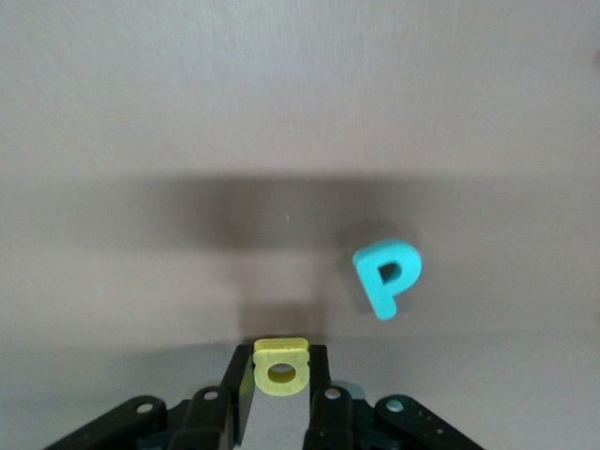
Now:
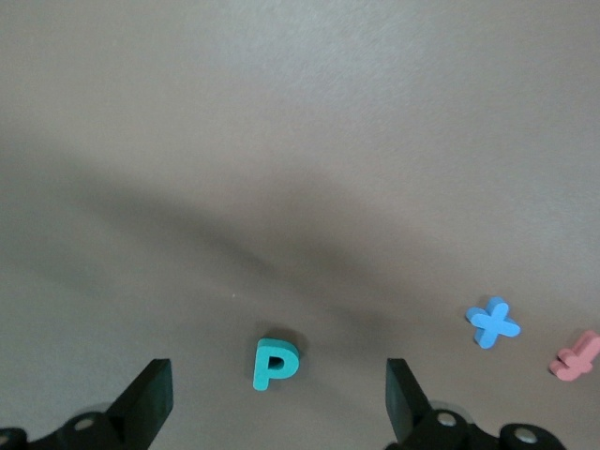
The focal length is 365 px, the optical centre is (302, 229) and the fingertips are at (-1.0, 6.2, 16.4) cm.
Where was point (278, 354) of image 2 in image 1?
[387, 259]
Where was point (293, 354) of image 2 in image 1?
[406, 249]
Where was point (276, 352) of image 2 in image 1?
[382, 259]
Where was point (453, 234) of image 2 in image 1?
out of view
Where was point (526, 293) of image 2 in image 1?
out of view
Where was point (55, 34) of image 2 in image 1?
out of view
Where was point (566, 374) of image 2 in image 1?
out of view
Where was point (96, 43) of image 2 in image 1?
out of view
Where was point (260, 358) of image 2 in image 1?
[366, 277]
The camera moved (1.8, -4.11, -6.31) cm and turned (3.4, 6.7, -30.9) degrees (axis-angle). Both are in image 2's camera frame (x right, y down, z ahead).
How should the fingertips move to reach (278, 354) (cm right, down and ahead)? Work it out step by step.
In image 1: (387, 259)
Lens distortion: small
Corrected for the turn = (387, 259) rotated by (-3.4, -6.7, 30.9) degrees = (313, 307)
Shift in y = 307 - 354 = -47 px
Pixels from centre = 307 - 229 = 78 px
Depth = (focal length * move down - pixels from centre * move ahead) / shift = (365 * (-4.11) - 78 * (-6.31)) / (-47) = (-1500.15 - (-492.18)) / (-47) = -1007.97 / (-47) = 21.4 cm
Right of the camera = (x - centre x) * depth / focal length = (278 - 302) * 21.4 / 365 = -1.4 cm
Down from the camera = (y - centre y) * depth / focal length = (354 - 229) * 21.4 / 365 = 7.3 cm
Offset = (right, down, depth) - fingertips = (-1.4, 7.3, 21.4) - (-1.0, 6.2, 16.4) = (-0.4, 1.1, 5.0) cm
If I closed now, would that point be between the fingertips? no
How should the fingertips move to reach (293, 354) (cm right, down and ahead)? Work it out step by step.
In image 1: (406, 249)
Lens distortion: small
Corrected for the turn = (406, 249) rotated by (-3.4, -6.7, 30.9) degrees = (334, 308)
Shift in y = 308 - 354 = -46 px
Pixels from centre = 308 - 229 = 79 px
Depth = (focal length * move down - pixels from centre * move ahead) / shift = (365 * (-4.11) - 79 * (-6.31)) / (-46) = (-1500.15 - (-498.49)) / (-46) = -1001.66 / (-46) = 21.8 cm
Right of the camera = (x - centre x) * depth / focal length = (293 - 302) * 21.8 / 365 = -0.5 cm
Down from the camera = (y - centre y) * depth / focal length = (354 - 229) * 21.8 / 365 = 7.5 cm
Offset = (right, down, depth) - fingertips = (-0.5, 7.5, 21.8) - (-1.0, 6.2, 16.4) = (0.5, 1.3, 5.4) cm
If I closed now, would that point be between the fingertips? no
